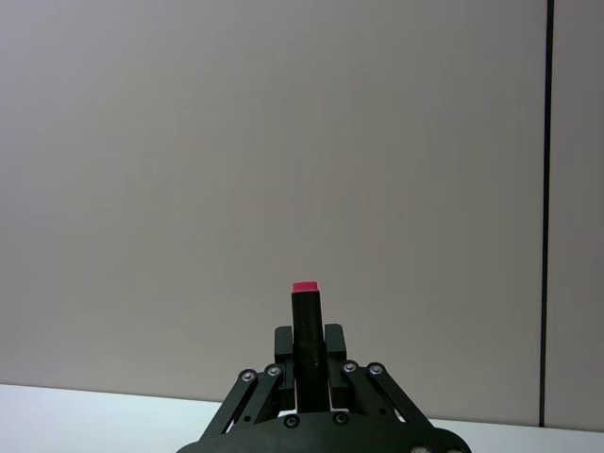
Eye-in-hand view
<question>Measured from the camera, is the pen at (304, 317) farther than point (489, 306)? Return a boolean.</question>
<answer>false</answer>
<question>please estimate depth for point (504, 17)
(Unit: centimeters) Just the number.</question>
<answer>24.9</answer>
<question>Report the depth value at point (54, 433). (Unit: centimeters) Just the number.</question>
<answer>46.9</answer>
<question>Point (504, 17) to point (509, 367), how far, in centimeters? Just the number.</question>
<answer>30.2</answer>
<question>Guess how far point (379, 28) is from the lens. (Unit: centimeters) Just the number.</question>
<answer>27.3</answer>
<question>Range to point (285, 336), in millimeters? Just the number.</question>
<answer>153</answer>
